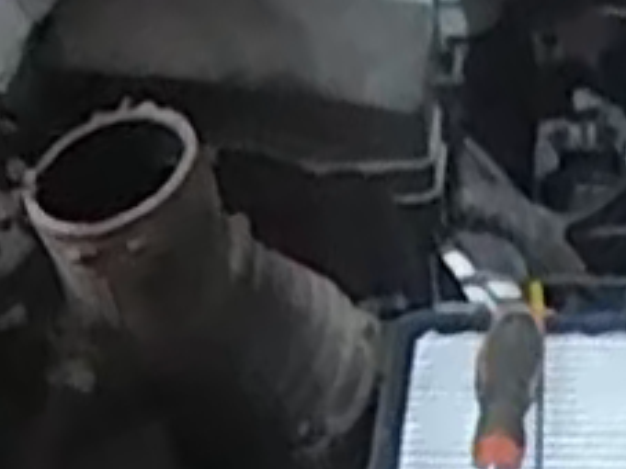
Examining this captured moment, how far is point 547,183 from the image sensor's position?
103.7 centimetres

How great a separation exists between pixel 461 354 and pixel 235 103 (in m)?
0.185

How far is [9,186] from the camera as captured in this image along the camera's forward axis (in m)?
0.876

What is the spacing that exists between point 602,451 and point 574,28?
0.464 metres

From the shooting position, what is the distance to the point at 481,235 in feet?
3.299

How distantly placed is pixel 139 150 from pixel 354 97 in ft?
0.534

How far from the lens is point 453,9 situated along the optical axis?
3.557 ft

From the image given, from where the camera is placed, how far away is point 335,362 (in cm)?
80.0

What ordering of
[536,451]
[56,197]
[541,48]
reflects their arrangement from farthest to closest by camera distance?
[541,48], [536,451], [56,197]

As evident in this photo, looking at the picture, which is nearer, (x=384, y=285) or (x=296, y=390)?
(x=296, y=390)

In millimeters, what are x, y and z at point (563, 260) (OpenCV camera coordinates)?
(153, 16, 1012)

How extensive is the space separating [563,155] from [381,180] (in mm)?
181

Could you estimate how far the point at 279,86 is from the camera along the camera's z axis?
0.885m

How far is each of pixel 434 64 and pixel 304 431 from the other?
0.236 metres

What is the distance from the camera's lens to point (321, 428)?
0.808 m

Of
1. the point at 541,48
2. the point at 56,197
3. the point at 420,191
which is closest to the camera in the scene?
the point at 56,197

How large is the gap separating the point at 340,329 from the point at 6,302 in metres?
0.219

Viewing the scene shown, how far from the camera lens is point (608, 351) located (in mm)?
884

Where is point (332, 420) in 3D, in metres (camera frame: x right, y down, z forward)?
(0.010, 0.092, 0.810)

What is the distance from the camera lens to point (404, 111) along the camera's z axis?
0.892m

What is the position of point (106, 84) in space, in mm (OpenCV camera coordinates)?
(-114, -83, 906)

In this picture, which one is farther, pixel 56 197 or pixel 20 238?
pixel 20 238
